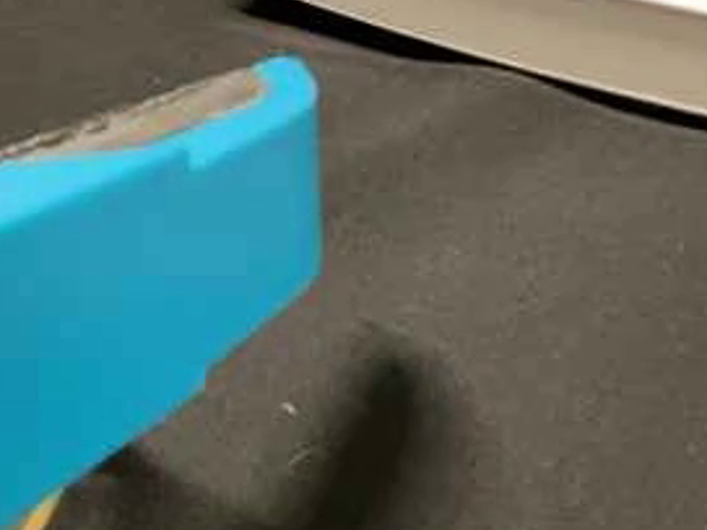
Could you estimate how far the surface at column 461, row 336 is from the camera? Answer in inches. 8.6 inches
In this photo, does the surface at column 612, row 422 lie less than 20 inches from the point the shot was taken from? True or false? True
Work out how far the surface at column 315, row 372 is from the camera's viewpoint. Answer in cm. 21.1 centimeters
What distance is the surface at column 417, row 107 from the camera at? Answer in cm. 27.0 centimeters
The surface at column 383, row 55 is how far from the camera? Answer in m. 0.285 meters
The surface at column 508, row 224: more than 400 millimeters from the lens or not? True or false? False
